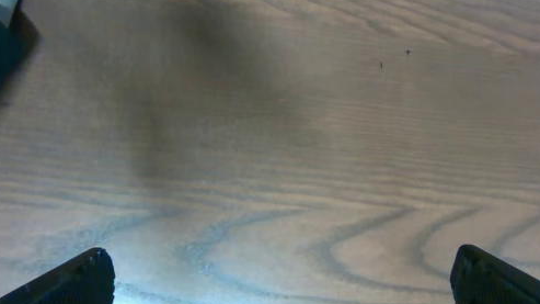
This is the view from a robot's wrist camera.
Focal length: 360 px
depth order the spot at (287, 23) vs the spot at (154, 239) - farther: the spot at (287, 23)
dist the spot at (391, 54) to the spot at (61, 285): 35.8 centimeters
nearest to cam (the spot at (205, 68)|the spot at (391, 54)): the spot at (205, 68)
viewer distance to the spot at (61, 285): 7.6 centimeters
camera-to-spot at (223, 32) distance: 31.8 centimeters
the spot at (127, 228) z distance from camera: 27.7 centimeters
